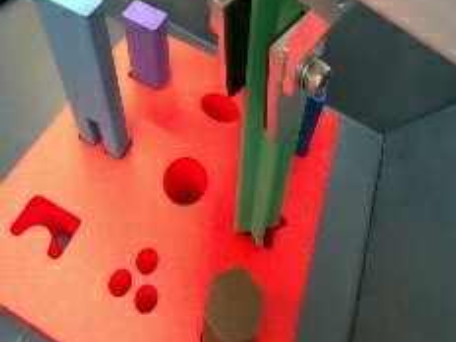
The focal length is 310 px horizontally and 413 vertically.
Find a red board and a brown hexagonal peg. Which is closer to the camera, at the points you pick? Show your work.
Red board: at (114, 209), depth ~ 23.0 cm
Brown hexagonal peg: at (232, 317), depth ~ 15.5 cm
Depths: 15.5 < 23.0
Closer: brown hexagonal peg
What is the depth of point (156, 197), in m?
0.239
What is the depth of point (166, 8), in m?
0.411
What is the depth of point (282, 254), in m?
0.231
